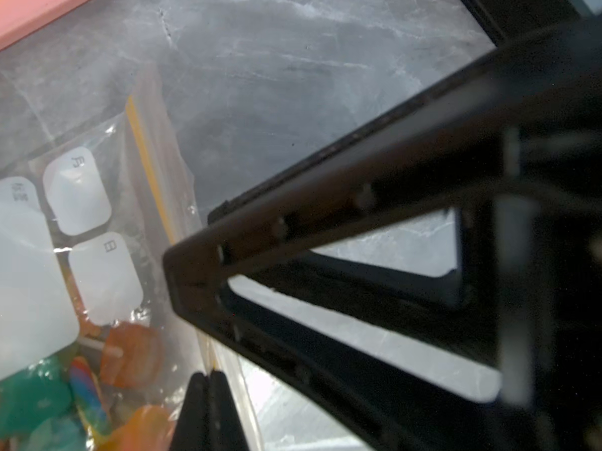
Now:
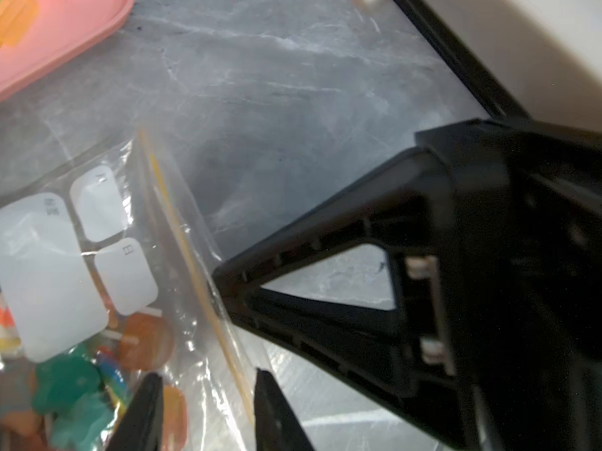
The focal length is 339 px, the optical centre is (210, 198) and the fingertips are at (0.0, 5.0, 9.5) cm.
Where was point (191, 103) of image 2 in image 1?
[193, 77]
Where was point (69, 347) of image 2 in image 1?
[30, 363]
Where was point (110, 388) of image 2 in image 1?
[81, 411]
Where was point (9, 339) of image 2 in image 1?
out of view
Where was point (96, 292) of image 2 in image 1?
[67, 297]
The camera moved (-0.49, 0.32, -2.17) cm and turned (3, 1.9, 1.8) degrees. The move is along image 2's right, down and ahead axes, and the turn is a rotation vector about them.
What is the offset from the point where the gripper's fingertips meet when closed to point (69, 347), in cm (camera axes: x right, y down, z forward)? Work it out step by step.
In image 1: (30, 363)
Lens distortion: small
With the camera's turn undone = (30, 363) rotated by (-3, -1.9, -1.8) degrees = (16, 395)
Disparity in x = 16 - 69 = -53 px
Pixels from centre = 16 - 210 = -194 px
Depth = (focal length * move right - pixels from centre * move ahead) / disparity = (339 * (-0.49) - (-194) * (-2.17)) / (-53) = (-166.11 - 420.98) / (-53) = -587.09 / (-53) = 11.1 cm
Right of the camera ~ -4.6 cm
Down from the camera ~ 4.6 cm
From the fingertips = (right, down, depth) - fingertips = (-4.6, 4.6, 11.1) - (0.0, 5.0, 9.5) = (-4.6, -0.4, 1.6) cm
If I closed now, would that point be between the fingertips? no
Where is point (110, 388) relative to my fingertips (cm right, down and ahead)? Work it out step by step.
In image 1: (81, 411)
Lens distortion: small
With the camera's turn undone = (81, 411) rotated by (-3, -1.9, -1.8) degrees = (70, 444)
Disparity in y = 444 - 388 = 56 px
Pixels from centre = 444 - 198 = 246 px
Depth = (focal length * move down - pixels from centre * move ahead) / disparity = (339 * 0.32 - 246 * (-2.17)) / 56 = (108.48 - (-533.82)) / 56 = 642.3 / 56 = 11.5 cm
Right of the camera ~ -3.4 cm
Down from the camera ~ 6.1 cm
From the fingertips = (right, down, depth) - fingertips = (-3.4, 6.1, 11.5) - (0.0, 5.0, 9.5) = (-3.4, 1.1, 2.0) cm
If I closed now, would that point be between the fingertips? maybe
